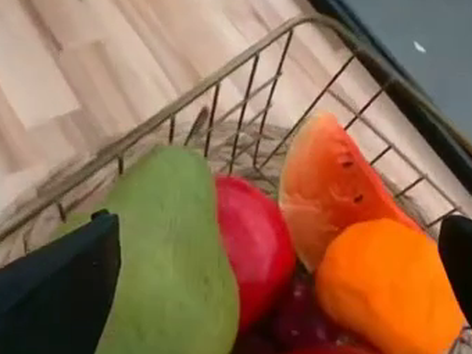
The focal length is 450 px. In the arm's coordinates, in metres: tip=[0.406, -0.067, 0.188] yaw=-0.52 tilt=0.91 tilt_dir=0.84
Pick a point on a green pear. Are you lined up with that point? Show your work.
Green pear: pixel (172, 264)
Spot straight below the gripper: (226, 291)
Offset right in the picture ≈ -0.023 m
Offset up in the picture ≈ 0.005 m
Picture right, in the arm's axes = (cos(yaw), sin(yaw)) = (cos(-0.52), sin(-0.52)) = (0.868, -0.497)
Picture up, in the arm's axes = (-sin(yaw), cos(yaw)) = (0.497, 0.868)
Move = offset right · picture right + offset up · picture up = -0.023 · (0.868, -0.497) + 0.005 · (0.497, 0.868) = (-0.017, 0.016) m
Goal = tip + move = (0.406, -0.067) + (-0.017, 0.016) = (0.389, -0.051) m
Distance to move = √((-0.017)² + 0.016²) = 0.023 m
Lined up (within 0.02 m)? 0.023 ≥ 0.02, so no
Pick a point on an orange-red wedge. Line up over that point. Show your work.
Orange-red wedge: pixel (332, 185)
Spot straight below the gripper: (226, 291)
Offset right in the picture ≈ 0.071 m
Offset up in the picture ≈ 0.075 m
Picture right, in the arm's axes = (cos(yaw), sin(yaw)) = (cos(-0.52), sin(-0.52)) = (0.868, -0.497)
Picture up, in the arm's axes = (-sin(yaw), cos(yaw)) = (0.497, 0.868)
Move = offset right · picture right + offset up · picture up = 0.071 · (0.868, -0.497) + 0.075 · (0.497, 0.868) = (0.099, 0.030) m
Goal = tip + move = (0.406, -0.067) + (0.099, 0.030) = (0.505, -0.037) m
Distance to move = √(0.099² + 0.030²) = 0.103 m
Already lined up (within 0.02 m)? 0.103 ≥ 0.02, so no
